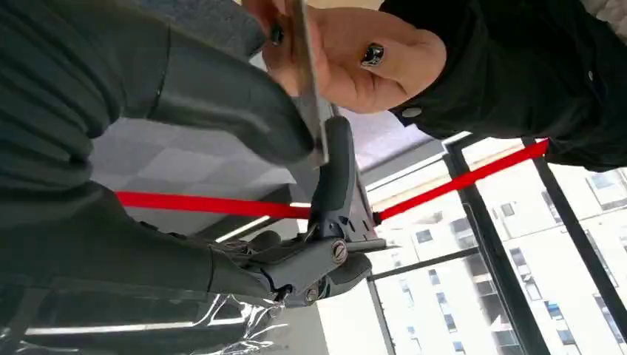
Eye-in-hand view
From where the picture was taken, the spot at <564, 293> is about 2.62 m away.
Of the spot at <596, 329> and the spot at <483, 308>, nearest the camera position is the spot at <596, 329>.
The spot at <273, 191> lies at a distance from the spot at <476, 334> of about 2.47 m.
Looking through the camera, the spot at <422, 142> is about 3.20 m away.
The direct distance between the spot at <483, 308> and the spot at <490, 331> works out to 0.20 m.
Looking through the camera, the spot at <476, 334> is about 3.06 m away.
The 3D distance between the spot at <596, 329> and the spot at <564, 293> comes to 0.29 m.
